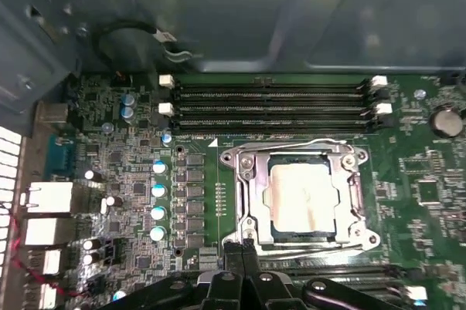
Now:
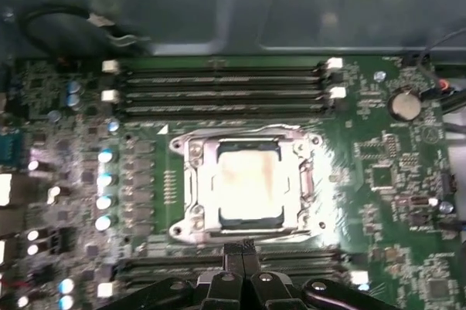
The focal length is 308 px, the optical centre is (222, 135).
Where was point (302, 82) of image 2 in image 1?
[347, 98]
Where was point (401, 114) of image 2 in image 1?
[444, 130]
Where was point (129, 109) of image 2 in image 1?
[181, 122]
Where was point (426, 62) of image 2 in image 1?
[465, 81]
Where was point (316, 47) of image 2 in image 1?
[359, 66]
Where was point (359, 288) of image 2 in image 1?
[415, 303]
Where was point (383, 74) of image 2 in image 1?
[423, 92]
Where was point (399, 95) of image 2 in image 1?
[440, 112]
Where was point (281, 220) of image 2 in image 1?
[333, 234]
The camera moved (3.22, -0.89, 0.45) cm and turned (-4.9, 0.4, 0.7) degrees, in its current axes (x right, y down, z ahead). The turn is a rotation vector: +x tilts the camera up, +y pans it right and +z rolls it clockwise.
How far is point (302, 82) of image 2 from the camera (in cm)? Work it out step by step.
Match in image 1: (347, 98)
Lens distortion: small
Without the rotation = (347, 98) rotated by (4.9, -0.4, -0.7) degrees = (346, 70)
Parallax in x = 346 − 302 = 44 px
Pixels from centre = 346 − 222 = 124 px
Depth = (focal length × move right − pixels from centre × move ahead) / parallax = (308 × 3.22 − 124 × 0.45) / 44 = (991.76 − 55.8) / 44 = 935.96 / 44 = 21.3 cm
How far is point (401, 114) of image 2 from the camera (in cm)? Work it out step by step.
Match in image 1: (444, 130)
Lens distortion: small
Without the rotation = (444, 130) rotated by (4.9, -0.4, -0.7) degrees = (442, 101)
Parallax in x = 442 − 401 = 41 px
Pixels from centre = 442 − 222 = 220 px
Depth = (focal length × move right − pixels from centre × move ahead) / parallax = (308 × 3.22 − 220 × 0.45) / 41 = (991.76 − 99) / 41 = 892.76 / 41 = 21.8 cm
